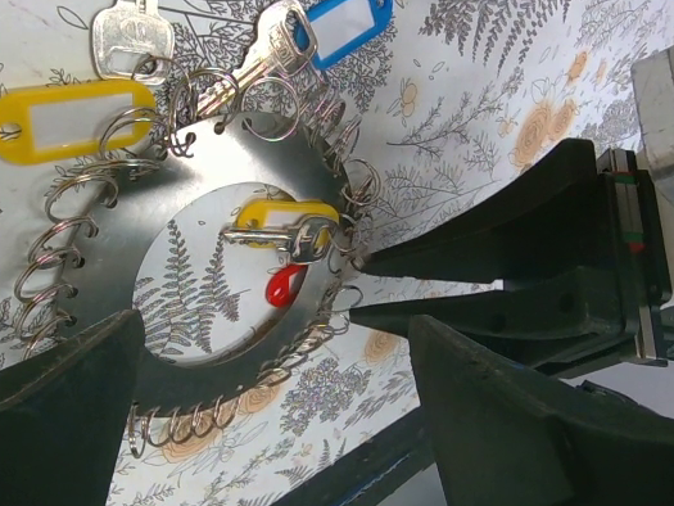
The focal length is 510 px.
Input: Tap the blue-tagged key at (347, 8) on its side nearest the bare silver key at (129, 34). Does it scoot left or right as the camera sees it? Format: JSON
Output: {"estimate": "right"}
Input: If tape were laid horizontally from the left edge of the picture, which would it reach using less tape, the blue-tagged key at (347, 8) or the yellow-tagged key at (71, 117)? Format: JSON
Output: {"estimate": "the yellow-tagged key"}
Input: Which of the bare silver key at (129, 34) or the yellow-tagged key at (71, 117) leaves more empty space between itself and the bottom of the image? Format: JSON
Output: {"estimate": "the bare silver key"}
